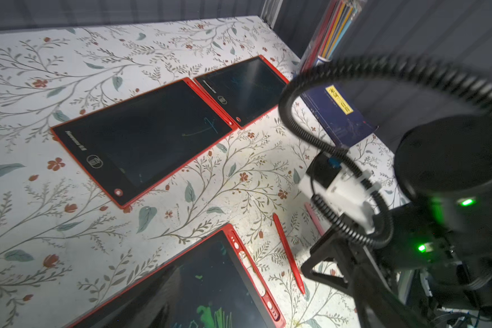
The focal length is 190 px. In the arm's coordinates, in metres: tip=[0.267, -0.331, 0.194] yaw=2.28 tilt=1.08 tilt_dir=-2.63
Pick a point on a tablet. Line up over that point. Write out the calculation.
Tablet: at (199, 291)
Spot straight below the gripper: (216, 290)
Gap right in the image ≈ -0.020 m
Gap up in the image ≈ -0.002 m
Image right, in the arm's axes = (cos(yaw), sin(yaw)) = (cos(2.28), sin(2.28)) = (-0.651, 0.759)
Image up, in the arm's axes = (-sin(yaw), cos(yaw)) = (-0.759, -0.651)
Move = gap right × image right + gap up × image up = -0.020 × (-0.651, 0.759) + (-0.002) × (-0.759, -0.651) = (0.015, -0.014) m
Target = tip + move = (0.267, -0.331) + (0.015, -0.014) = (0.282, -0.345) m
Length of the move = √(0.015² + (-0.014)²) = 0.021 m
Lined up to begin with (within 0.02 m)? 0.021 ≥ 0.02, so no
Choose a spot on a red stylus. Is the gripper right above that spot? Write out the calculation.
Red stylus: at (288, 253)
Spot straight below the gripper: (216, 290)
Gap right in the image ≈ 0.103 m
Gap up in the image ≈ 0.046 m
Image right, in the arm's axes = (cos(yaw), sin(yaw)) = (cos(2.28), sin(2.28)) = (-0.651, 0.759)
Image up, in the arm's axes = (-sin(yaw), cos(yaw)) = (-0.759, -0.651)
Move = gap right × image right + gap up × image up = 0.103 × (-0.651, 0.759) + 0.046 × (-0.759, -0.651) = (-0.102, 0.048) m
Target = tip + move = (0.267, -0.331) + (-0.102, 0.048) = (0.165, -0.283) m
Length of the move = √((-0.102)² + 0.048²) = 0.113 m
Lined up (within 0.02 m)? 0.113 ≥ 0.02, so no
